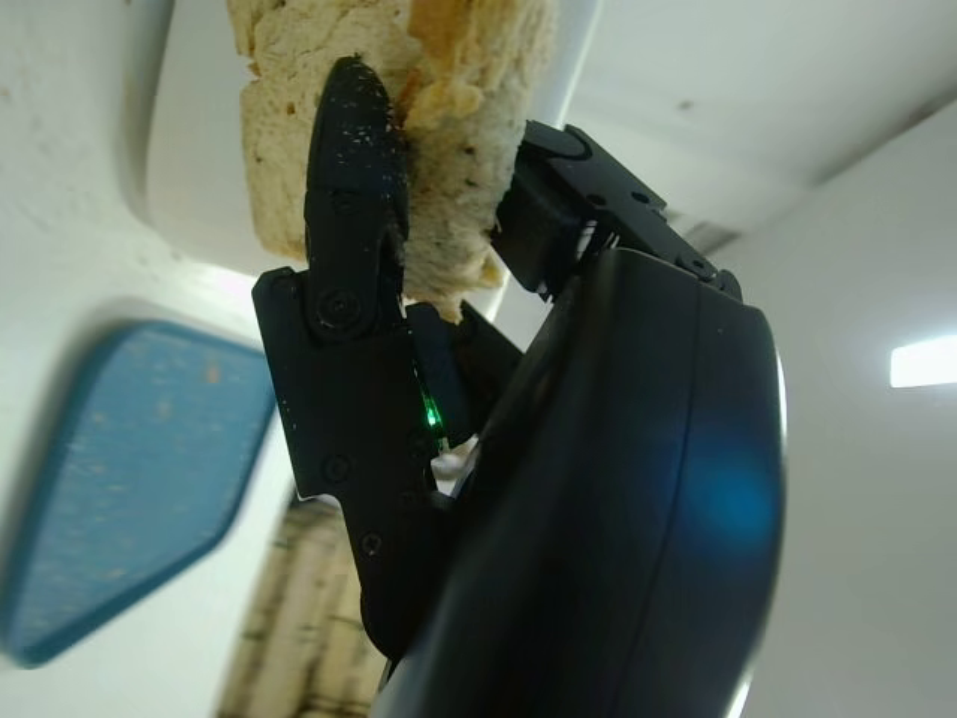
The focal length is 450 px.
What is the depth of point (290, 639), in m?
2.650
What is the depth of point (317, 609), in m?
2.831
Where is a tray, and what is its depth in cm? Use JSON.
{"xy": [127, 479], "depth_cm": 23.8}
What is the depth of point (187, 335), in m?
0.254
